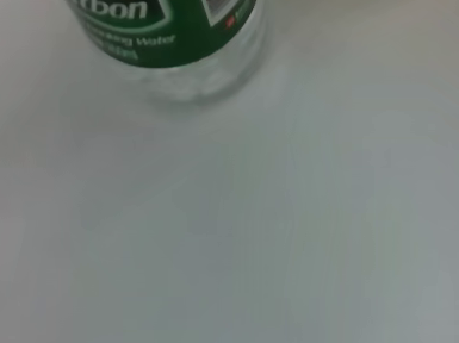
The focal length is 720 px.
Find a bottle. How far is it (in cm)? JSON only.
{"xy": [186, 45], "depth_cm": 20.8}
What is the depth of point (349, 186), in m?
0.23
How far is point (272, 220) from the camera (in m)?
0.23
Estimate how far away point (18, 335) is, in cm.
23.3
